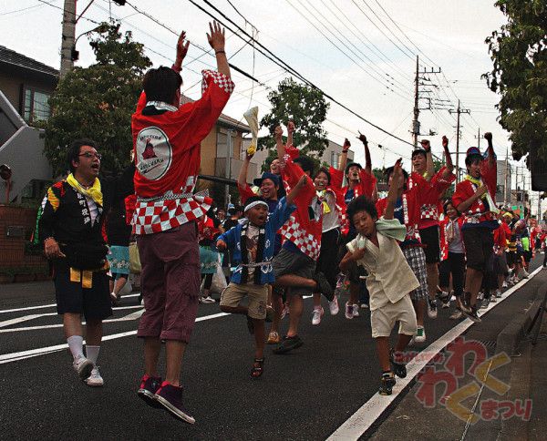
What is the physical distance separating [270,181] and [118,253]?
4135 mm

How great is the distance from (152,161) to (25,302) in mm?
7646

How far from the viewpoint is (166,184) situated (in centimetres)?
401

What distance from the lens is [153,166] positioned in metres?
4.03

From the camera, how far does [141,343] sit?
6.69 metres

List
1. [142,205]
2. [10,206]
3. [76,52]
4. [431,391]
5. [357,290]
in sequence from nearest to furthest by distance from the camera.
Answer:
1. [142,205]
2. [431,391]
3. [357,290]
4. [10,206]
5. [76,52]

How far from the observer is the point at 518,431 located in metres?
3.95

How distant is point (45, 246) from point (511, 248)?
14.8 m

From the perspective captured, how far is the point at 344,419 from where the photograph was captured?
420 cm

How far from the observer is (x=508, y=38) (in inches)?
401

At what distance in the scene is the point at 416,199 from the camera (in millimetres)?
7992

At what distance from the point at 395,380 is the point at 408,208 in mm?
3243

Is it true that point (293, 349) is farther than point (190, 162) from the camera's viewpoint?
Yes

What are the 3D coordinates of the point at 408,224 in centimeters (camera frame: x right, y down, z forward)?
(151, 5, 777)

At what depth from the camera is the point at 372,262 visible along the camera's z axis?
5.25 meters

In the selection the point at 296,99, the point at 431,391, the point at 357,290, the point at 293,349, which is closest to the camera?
the point at 431,391

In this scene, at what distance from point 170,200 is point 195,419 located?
1280 mm

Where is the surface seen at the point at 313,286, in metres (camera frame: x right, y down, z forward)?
(0.39, 0.66, 6.93)

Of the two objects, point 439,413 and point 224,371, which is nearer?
point 439,413

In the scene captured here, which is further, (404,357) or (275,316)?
(275,316)

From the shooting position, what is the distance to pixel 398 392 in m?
4.94

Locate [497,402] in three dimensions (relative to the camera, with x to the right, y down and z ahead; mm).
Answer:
(1480, 1203, 4621)

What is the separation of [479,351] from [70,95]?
44.3 ft
